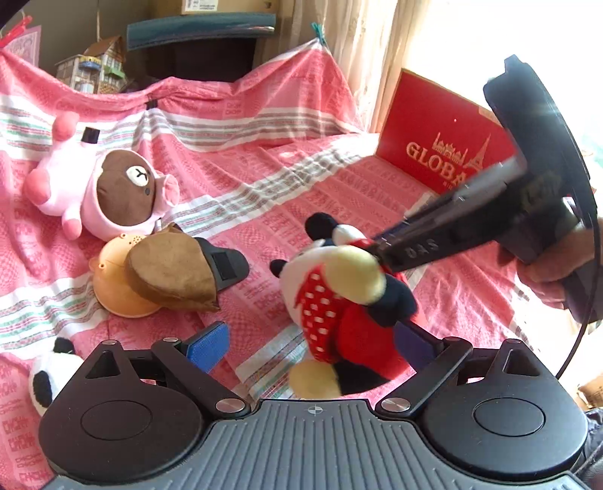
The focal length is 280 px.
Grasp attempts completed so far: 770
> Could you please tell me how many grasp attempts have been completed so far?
770 grasp attempts
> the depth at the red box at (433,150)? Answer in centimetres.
About 56.1 centimetres from the camera.
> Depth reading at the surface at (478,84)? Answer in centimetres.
Its depth is about 83.8 centimetres.
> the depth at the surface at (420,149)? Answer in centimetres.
Roughly 58.5 centimetres.
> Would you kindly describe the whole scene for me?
Several soft toys lie on a pink cloth with white and grey stripes, with a red box standing near a bright window. A hand at the right holds a dark handheld device, which reaches toward a toy in red and black. The dark gripper with two blue-tipped jaws fills the bottom of the view.
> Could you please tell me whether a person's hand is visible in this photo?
Yes, a hand can be seen at the right side of the photo.
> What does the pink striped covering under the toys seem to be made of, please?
Woven fabric
